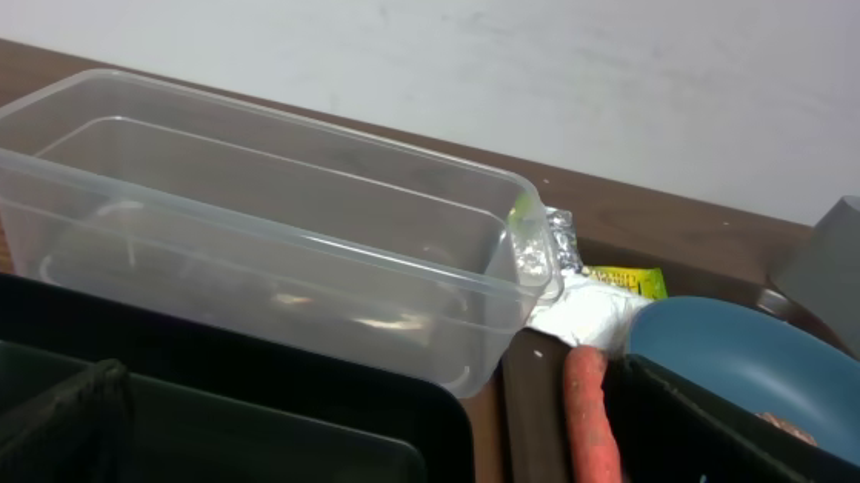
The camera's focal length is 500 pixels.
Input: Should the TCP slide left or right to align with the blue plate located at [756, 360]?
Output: Right.
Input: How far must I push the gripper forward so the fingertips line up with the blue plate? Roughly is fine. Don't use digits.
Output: One hundred ninety-four millimetres.
